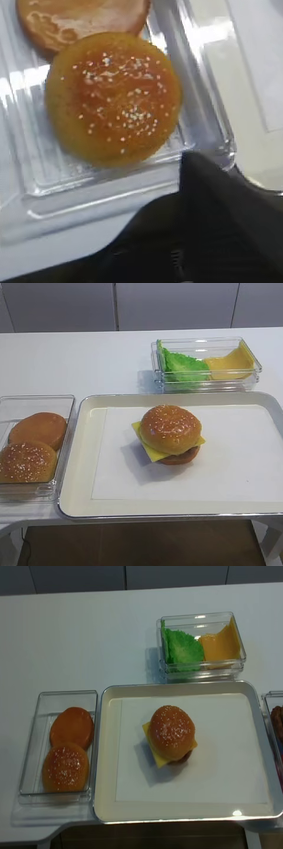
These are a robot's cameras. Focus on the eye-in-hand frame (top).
Q: Of the two, the spot at (x=136, y=84) and the spot at (x=218, y=239), which one is farther back?
A: The spot at (x=136, y=84) is the more distant one.
Q: the depth at the spot at (x=214, y=206)?
A: That's 0.098 meters.
Q: Now determine: the spot at (x=210, y=164) or the spot at (x=278, y=39), which is farther from the camera?
A: The farther one is the spot at (x=278, y=39).
Q: Please estimate how far the spot at (x=210, y=164) lies from the spot at (x=220, y=24).
A: It comes to 0.249 meters.
Q: How distant is the spot at (x=278, y=39) from the spot at (x=218, y=239)?
A: Around 0.283 meters, point to point.
Q: Please estimate how far the spot at (x=136, y=84) lies from the spot at (x=219, y=108).
A: Roughly 0.069 meters.
Q: Find the distance between the spot at (x=220, y=24) and the camera.
A: 0.341 meters, roughly.
